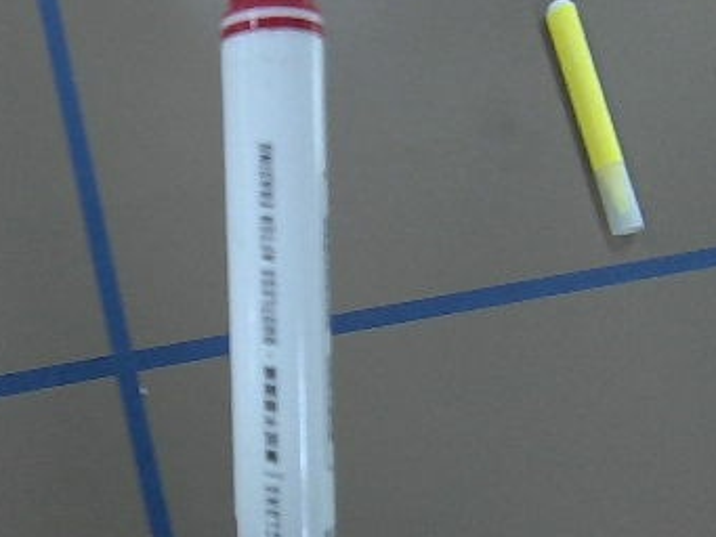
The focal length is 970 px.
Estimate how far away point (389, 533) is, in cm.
43.6
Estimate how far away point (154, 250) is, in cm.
45.5
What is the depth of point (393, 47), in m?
0.498
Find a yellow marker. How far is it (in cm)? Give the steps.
Pixel: (563, 19)
Endpoints: (557, 1), (629, 234)
Size in the image = sqrt((629 - 557)**2 + (234 - 1)**2) = 244 px
True size ~ 12.8 cm
Distance from the camera = focal length * true size / size in the image = 970 * 12.8 / 244 = 50.9 cm
